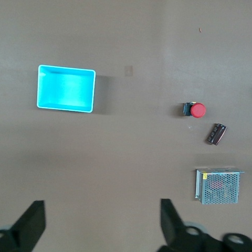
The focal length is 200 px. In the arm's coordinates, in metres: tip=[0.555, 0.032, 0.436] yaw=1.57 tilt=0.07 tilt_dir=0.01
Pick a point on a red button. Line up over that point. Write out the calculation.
Red button: at (197, 110)
Spot straight below the gripper: (112, 125)
Offset right in the picture ≈ 0.221 m
Offset up in the picture ≈ 0.045 m
Picture right, in the arm's axes = (cos(yaw), sin(yaw)) = (cos(1.57), sin(1.57)) = (0.001, 1.000)
Picture up, in the arm's axes = (-sin(yaw), cos(yaw)) = (-1.000, 0.001)
Move = offset right * picture right + offset up * picture up = 0.221 * (0.001, 1.000) + 0.045 * (-1.000, 0.001) = (-0.045, 0.221) m
Target = tip + move = (0.555, 0.032) + (-0.045, 0.221) = (0.510, 0.253) m
Length of the move = sqrt((-0.045)^2 + 0.221^2) = 0.226 m
Lined up before moving (within 0.02 m)? 0.226 >= 0.02, so no
